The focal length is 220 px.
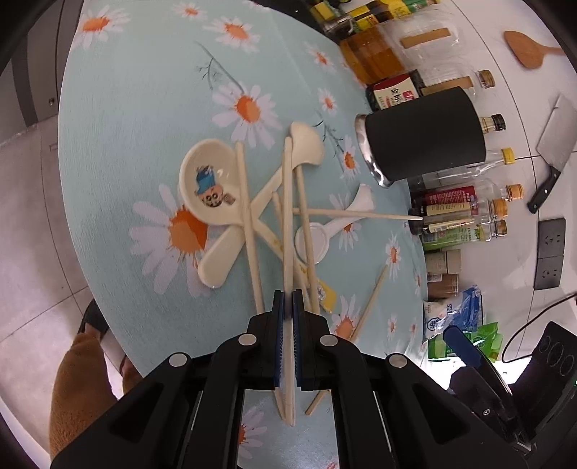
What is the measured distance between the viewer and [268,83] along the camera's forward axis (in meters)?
0.156

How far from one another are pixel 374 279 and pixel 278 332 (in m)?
0.187

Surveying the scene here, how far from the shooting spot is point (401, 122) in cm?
22.3

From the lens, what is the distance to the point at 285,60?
0.178 m

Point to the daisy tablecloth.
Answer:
(119, 119)

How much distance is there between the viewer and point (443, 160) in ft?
0.709

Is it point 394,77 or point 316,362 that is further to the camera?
point 394,77

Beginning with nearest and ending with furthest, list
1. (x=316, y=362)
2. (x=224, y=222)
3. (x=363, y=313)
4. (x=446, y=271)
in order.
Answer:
1. (x=316, y=362)
2. (x=224, y=222)
3. (x=363, y=313)
4. (x=446, y=271)

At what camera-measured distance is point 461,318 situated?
1.291 ft

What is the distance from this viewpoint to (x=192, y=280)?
0.104 m

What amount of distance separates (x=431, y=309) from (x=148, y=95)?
0.558 m

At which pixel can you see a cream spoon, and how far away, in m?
[305, 148], 0.163 m

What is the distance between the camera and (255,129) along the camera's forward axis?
0.467ft

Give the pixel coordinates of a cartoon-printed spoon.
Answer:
[207,184]

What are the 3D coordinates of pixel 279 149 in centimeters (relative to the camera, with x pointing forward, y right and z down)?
(15.7, -0.8, -6.9)

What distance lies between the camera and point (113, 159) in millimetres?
78

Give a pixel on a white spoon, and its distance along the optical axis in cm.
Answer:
[335, 224], 18.2 cm

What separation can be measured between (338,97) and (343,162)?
0.107m

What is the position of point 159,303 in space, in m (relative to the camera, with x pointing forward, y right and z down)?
(0.091, -0.062, 0.030)

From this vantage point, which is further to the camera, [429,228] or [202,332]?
[429,228]

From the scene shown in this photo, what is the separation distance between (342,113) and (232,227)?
0.222 metres

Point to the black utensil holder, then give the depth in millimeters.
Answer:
[422,135], 210 millimeters
